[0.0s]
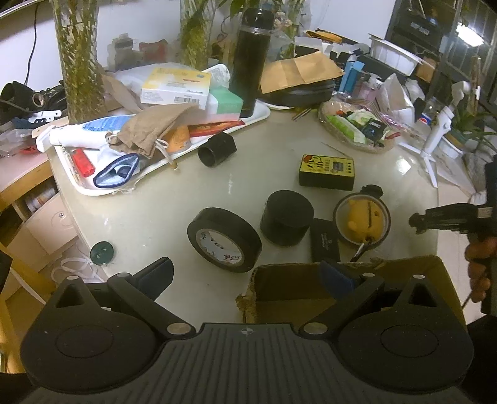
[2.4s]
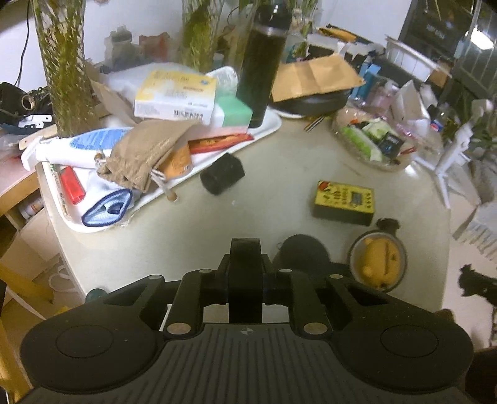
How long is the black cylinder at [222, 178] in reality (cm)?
Measured end to end, the black cylinder at [222, 178] is approximately 6.1 cm.
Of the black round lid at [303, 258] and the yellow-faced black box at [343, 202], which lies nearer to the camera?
Looking at the black round lid at [303, 258] and the yellow-faced black box at [343, 202], the camera sits closer to the black round lid.
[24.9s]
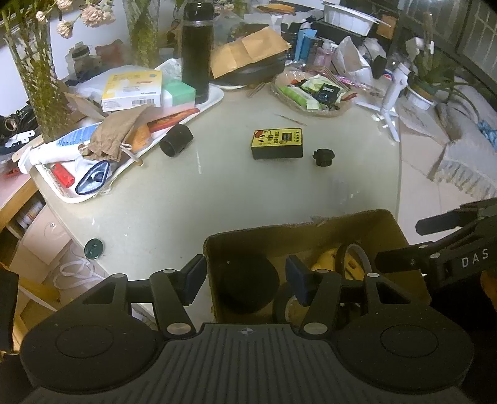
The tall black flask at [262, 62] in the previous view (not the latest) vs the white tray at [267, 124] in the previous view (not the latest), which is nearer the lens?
Of the tall black flask at [262, 62] in the previous view (not the latest) and the white tray at [267, 124] in the previous view (not the latest), the one in front from the camera's view is the tall black flask.
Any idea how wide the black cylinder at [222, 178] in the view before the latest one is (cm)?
A gripper closing on the black cylinder at [222, 178] in the view before the latest one needs an opening of about 4.0 cm.
